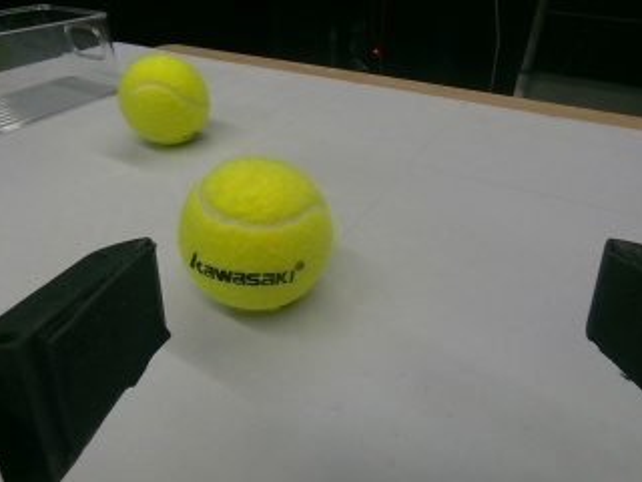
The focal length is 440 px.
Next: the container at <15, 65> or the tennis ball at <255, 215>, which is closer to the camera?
the tennis ball
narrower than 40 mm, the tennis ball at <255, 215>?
no
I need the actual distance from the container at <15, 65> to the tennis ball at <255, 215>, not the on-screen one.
0.339 m
